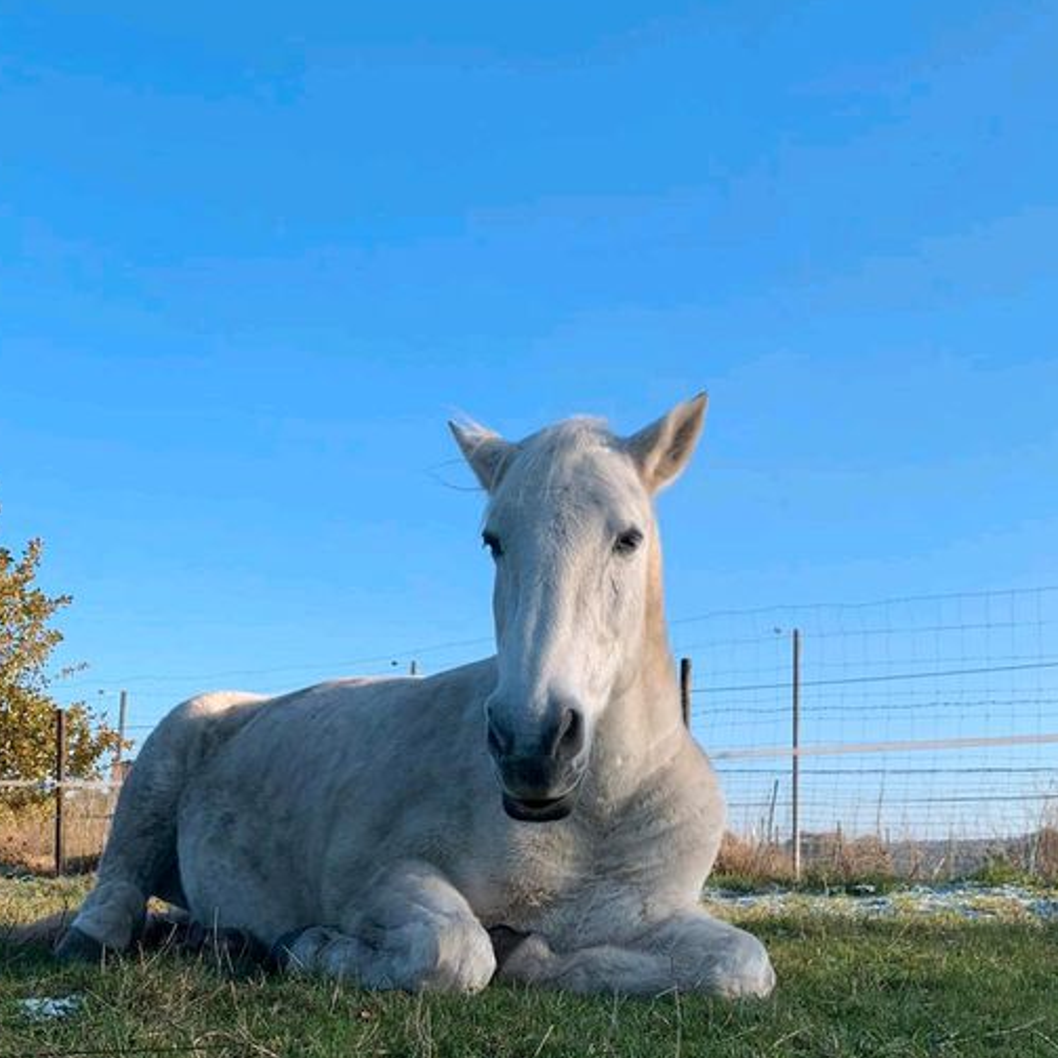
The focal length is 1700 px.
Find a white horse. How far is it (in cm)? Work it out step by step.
Position in the image: (463, 775)
Edges: (78, 958), (665, 648)
Span in the image = sqrt((665 - 78)^2 + (958 - 648)^2) = 664 px
Actual span: about 126.1 cm
Distance from the camera = focal length * actual span / span in the image = 1700 * 126.1 / 664 = 322.8 cm
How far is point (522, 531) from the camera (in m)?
2.917
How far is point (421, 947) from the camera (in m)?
2.981
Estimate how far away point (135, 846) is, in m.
4.101
